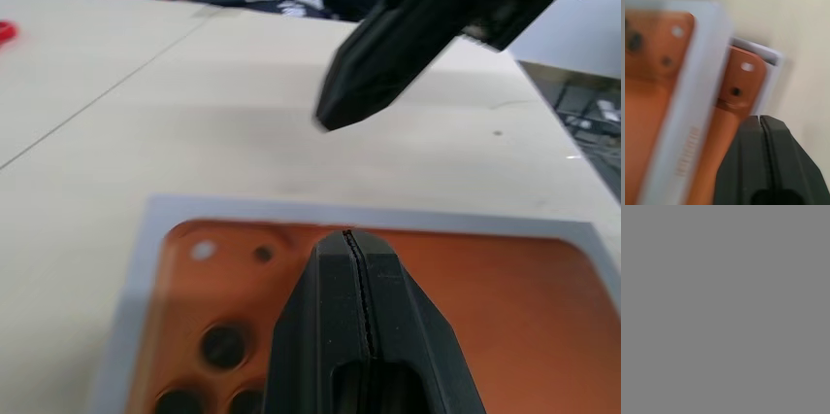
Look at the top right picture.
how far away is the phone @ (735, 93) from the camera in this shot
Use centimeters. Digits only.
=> 14.3
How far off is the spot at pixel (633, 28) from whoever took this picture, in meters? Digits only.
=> 0.131
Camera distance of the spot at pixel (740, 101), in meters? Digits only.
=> 0.141
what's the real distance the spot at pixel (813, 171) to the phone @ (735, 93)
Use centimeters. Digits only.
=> 8.8
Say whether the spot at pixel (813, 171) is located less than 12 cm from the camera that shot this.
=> Yes
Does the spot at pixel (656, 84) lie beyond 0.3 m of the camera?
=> No
